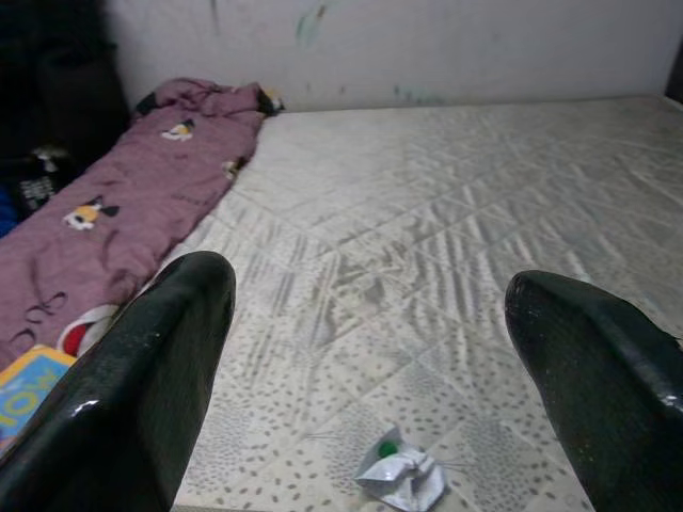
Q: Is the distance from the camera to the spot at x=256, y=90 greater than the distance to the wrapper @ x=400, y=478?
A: Yes
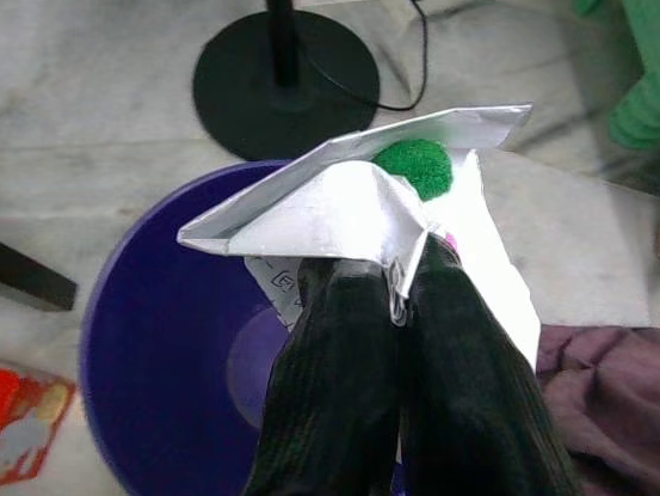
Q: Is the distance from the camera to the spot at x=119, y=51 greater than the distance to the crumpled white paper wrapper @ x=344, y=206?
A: Yes
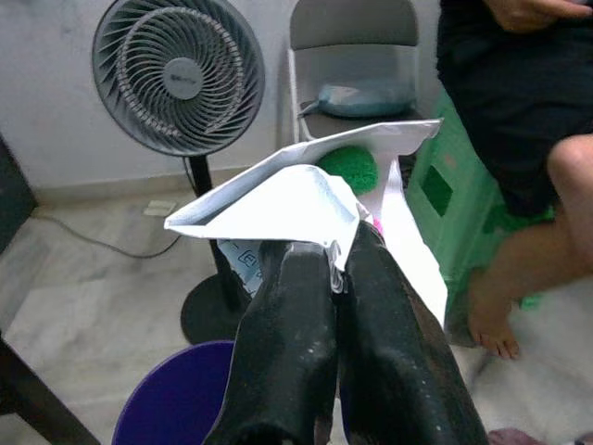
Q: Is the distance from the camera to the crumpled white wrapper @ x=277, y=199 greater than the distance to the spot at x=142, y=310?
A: No
